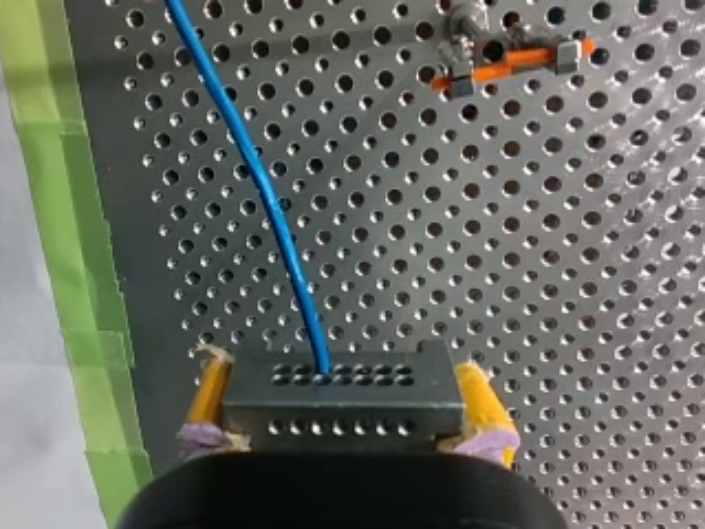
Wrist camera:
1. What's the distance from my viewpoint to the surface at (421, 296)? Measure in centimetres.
About 37.5 cm.
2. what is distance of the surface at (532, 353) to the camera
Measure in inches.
Looks like 15.1 in.
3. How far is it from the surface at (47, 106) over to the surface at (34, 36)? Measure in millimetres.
The distance is about 35 mm.
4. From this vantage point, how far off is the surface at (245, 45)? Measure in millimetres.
I'd estimate 331 mm.
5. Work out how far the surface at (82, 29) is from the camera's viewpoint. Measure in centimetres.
33.5 cm.
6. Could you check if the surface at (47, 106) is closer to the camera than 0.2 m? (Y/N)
N.
